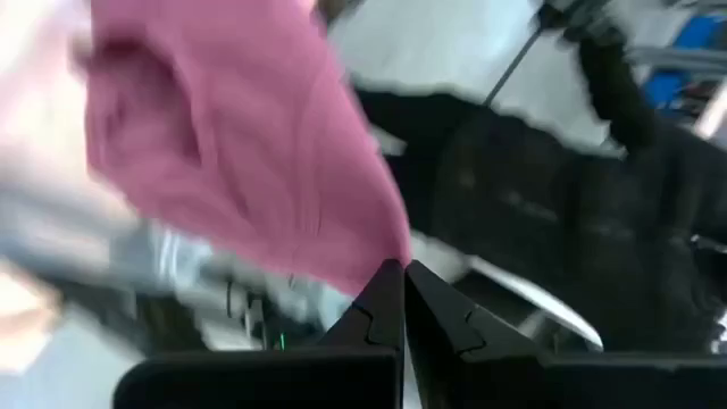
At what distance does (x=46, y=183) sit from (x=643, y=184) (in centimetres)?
78.9

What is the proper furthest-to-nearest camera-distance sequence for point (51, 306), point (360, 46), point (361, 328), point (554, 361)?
1. point (360, 46)
2. point (51, 306)
3. point (361, 328)
4. point (554, 361)

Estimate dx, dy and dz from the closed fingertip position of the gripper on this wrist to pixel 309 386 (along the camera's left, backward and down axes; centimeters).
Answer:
(1.6, 7.4, -0.2)

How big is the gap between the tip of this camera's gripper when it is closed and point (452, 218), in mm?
583

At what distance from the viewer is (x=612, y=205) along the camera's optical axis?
559 millimetres

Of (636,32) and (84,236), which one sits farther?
(636,32)

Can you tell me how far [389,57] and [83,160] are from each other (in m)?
1.602

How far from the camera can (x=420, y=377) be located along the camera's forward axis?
0.085 metres

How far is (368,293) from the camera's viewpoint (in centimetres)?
8.1

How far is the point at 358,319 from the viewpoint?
0.226 feet

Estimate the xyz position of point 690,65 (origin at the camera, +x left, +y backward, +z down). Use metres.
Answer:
(-2.852, -3.210, -1.262)

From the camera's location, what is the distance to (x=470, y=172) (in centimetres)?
66.6

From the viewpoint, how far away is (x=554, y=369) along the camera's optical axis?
0.035 metres

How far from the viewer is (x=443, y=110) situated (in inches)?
29.44

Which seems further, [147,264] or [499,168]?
[499,168]

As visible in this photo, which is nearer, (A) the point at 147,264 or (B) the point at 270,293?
(A) the point at 147,264

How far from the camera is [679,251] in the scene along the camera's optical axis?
52.1 centimetres

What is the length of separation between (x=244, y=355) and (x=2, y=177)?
1.578 ft

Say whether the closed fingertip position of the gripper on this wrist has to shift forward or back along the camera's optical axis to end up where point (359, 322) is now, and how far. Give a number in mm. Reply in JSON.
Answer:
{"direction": "back", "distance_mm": 42}

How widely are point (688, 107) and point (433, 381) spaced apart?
4238 millimetres

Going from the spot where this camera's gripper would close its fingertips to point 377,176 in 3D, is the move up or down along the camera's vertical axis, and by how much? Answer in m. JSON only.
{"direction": "up", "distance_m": 0.030}

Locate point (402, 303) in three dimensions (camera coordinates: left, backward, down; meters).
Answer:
(-0.008, -0.077, 0.020)

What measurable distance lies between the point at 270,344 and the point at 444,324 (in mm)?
571

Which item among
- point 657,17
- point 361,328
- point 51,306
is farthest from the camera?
point 657,17

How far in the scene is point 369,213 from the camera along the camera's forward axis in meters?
0.126

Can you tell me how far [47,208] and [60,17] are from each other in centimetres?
19.7

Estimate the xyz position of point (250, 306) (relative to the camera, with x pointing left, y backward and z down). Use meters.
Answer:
(0.199, -0.629, 0.167)
